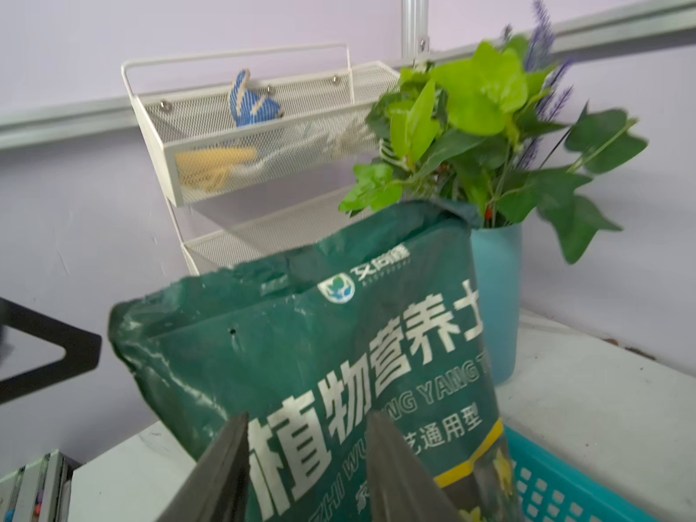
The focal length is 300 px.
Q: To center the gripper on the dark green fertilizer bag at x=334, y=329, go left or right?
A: To grasp the dark green fertilizer bag at x=334, y=329, the jaws have to slide right.
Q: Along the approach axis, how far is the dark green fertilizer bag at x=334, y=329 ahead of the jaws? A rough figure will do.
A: Along the tool axis, the dark green fertilizer bag at x=334, y=329 sits beyond the tool tip by 2 in.
